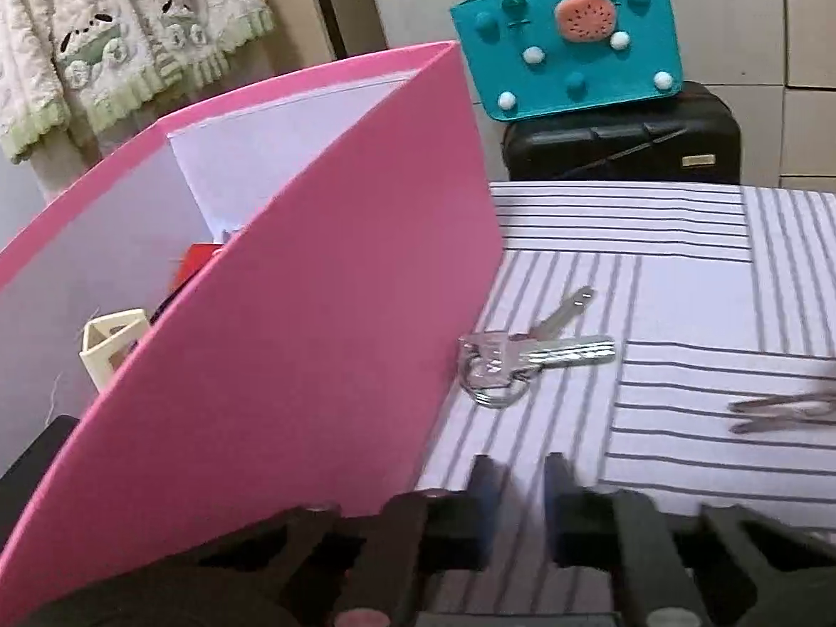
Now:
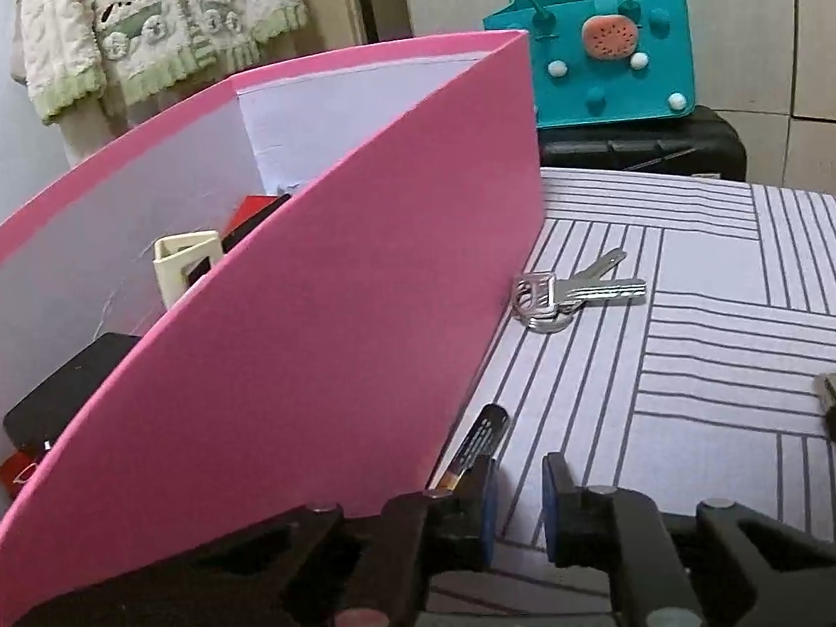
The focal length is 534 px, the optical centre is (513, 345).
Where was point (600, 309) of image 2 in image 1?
[564, 369]
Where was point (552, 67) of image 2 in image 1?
[527, 54]
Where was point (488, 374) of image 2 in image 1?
[433, 463]
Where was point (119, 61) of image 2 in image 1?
[82, 90]
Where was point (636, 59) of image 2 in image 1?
[616, 39]
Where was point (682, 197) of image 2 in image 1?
[662, 211]
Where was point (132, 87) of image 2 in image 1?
[99, 114]
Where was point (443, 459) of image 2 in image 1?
hidden
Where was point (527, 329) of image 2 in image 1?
[476, 404]
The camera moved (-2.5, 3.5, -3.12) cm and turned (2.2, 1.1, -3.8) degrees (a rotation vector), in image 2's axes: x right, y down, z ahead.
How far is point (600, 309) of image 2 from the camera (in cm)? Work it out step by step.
Same point in image 1: (564, 369)
Lens distortion: small
Without the rotation = (564, 369) rotated by (-2.2, -1.1, 3.8) degrees = (551, 393)
Disparity in y = 393 - 309 = 84 px
Pixels from centre = 393 - 345 = 48 px
Depth = (focal length · move down - pixels from centre · move ahead) / disparity = (534 · 3.5 - 48 · (-3.12)) / 84 = (1869 - (-149.76)) / 84 = 2018.76 / 84 = 24.0 cm
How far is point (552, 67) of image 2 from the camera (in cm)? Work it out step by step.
Same point in image 1: (527, 54)
Lens distortion: too large to triangulate
Depth by eye ≈ 70.7 cm
